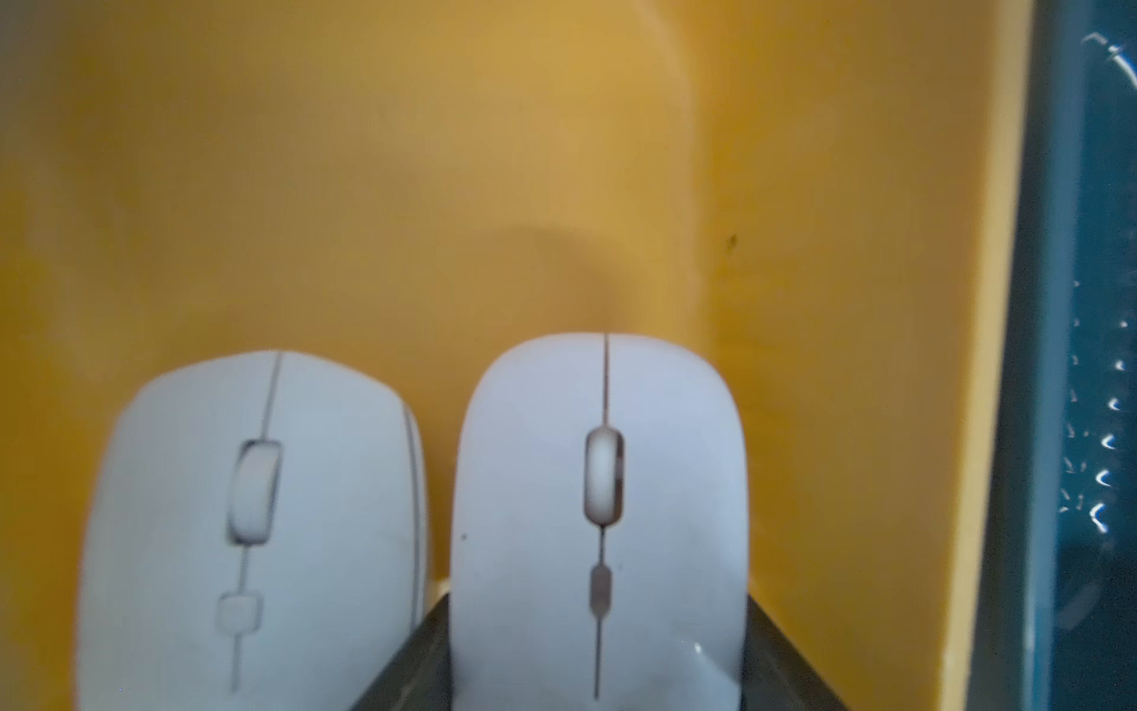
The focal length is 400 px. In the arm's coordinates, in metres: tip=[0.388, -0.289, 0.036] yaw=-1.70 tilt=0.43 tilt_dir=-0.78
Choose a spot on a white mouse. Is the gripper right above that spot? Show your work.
White mouse: pixel (601, 522)
Where the gripper would land: (580, 598)
Offset right in the picture: about -0.002 m
Offset up in the picture: about 0.028 m
Picture right, in the arm's axes = (cos(yaw), sin(yaw)) = (cos(-1.70), sin(-1.70)) = (-0.129, -0.992)
Picture up, in the arm's axes = (-sin(yaw), cos(yaw)) = (0.992, -0.129)
Move = offset right * picture right + offset up * picture up = -0.002 * (-0.129, -0.992) + 0.028 * (0.992, -0.129) = (0.028, -0.002) m
Target = tip + move = (0.388, -0.289) + (0.028, -0.002) = (0.416, -0.291) m
Length of the move = sqrt(0.028^2 + (-0.002)^2) = 0.028 m
Lined up (within 0.02 m)? 0.028 >= 0.02, so no
